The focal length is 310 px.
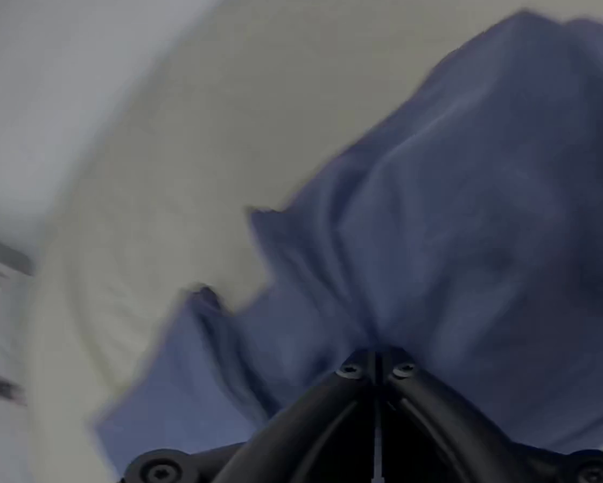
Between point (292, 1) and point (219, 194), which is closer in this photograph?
point (219, 194)

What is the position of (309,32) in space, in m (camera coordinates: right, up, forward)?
(-0.001, 0.172, 0.217)

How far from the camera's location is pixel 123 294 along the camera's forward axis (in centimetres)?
20.6

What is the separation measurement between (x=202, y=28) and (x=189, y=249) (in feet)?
1.033

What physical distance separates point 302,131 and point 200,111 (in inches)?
4.50

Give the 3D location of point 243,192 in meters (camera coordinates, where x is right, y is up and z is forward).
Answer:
(-0.036, 0.029, 0.183)

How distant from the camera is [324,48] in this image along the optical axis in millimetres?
200

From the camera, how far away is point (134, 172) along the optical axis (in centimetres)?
25.4

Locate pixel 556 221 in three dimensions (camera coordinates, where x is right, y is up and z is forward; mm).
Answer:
(88, 5, 80)

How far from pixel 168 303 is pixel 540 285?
0.636ft

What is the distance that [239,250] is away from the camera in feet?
0.559

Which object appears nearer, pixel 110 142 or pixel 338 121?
pixel 338 121

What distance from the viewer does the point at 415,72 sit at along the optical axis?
0.158m

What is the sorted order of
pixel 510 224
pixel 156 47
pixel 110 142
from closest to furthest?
pixel 510 224 → pixel 110 142 → pixel 156 47

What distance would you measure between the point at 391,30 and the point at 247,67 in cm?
12.3

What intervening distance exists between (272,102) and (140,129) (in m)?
0.169

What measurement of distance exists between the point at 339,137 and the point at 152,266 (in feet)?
0.490

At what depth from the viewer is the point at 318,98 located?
0.184 meters

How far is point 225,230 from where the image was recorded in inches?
7.06

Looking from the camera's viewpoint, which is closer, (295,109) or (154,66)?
(295,109)

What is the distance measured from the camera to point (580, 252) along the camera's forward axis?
0.258 feet

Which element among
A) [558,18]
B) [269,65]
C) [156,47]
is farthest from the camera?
[156,47]

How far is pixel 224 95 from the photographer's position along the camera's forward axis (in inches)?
9.11
